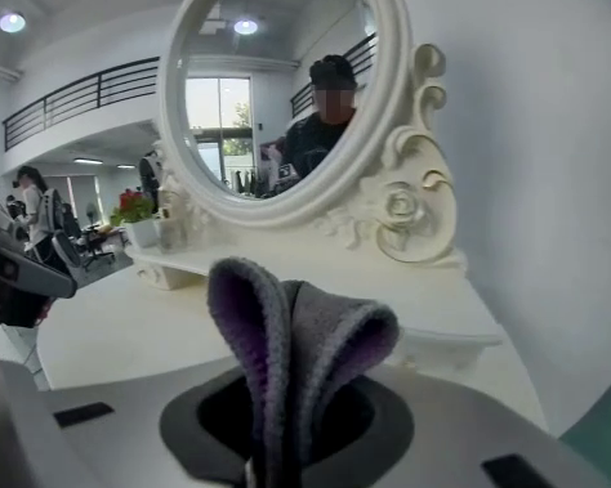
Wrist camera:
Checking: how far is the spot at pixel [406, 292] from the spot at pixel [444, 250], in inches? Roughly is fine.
Straight line: 3 in.
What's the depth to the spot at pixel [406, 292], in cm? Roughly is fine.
It's about 24 cm away.
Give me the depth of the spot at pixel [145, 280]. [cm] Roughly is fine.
It's roughly 40 cm from the lens.
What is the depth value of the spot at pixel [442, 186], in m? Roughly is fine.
The spot at pixel [442, 186] sits about 0.23 m away.
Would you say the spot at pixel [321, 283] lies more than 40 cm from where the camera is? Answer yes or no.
No.
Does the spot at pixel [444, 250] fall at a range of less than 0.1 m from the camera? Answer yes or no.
No.
